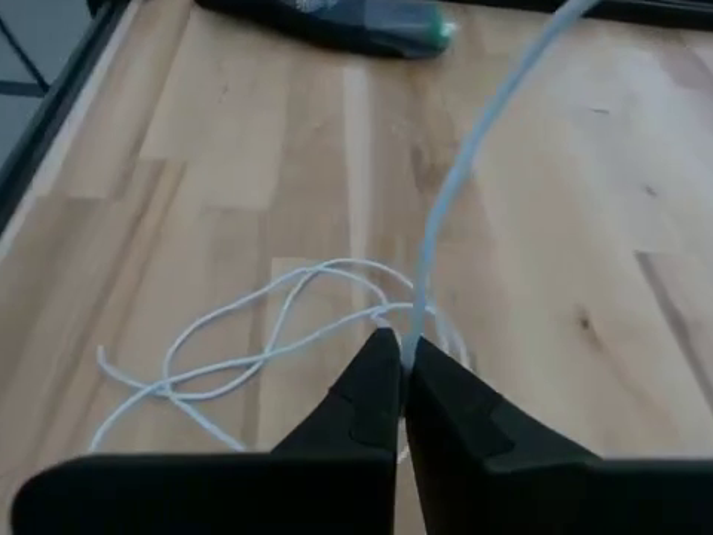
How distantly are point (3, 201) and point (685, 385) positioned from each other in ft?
1.235

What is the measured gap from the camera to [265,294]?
24.7cm

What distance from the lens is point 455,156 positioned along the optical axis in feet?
1.102

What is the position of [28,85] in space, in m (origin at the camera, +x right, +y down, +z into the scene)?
(-1.025, -0.569, 1.495)

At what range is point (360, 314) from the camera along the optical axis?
0.247 m

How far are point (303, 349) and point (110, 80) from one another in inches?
9.99

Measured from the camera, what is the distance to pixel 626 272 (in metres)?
0.288

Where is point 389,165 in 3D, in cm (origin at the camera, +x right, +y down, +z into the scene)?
(2.2, -6.8, 32.1)

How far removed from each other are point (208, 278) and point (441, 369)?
18.8 cm

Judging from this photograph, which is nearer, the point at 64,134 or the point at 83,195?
the point at 83,195

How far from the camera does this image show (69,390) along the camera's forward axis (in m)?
0.205

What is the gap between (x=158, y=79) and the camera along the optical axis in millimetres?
348

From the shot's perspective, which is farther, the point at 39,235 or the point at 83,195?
the point at 83,195

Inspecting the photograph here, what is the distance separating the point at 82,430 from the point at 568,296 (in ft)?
0.817

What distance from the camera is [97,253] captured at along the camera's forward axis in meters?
0.250

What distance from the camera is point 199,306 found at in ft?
0.781

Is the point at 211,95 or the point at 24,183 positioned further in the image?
the point at 211,95

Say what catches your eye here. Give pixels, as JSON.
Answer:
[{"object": "cord", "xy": [416, 303]}]
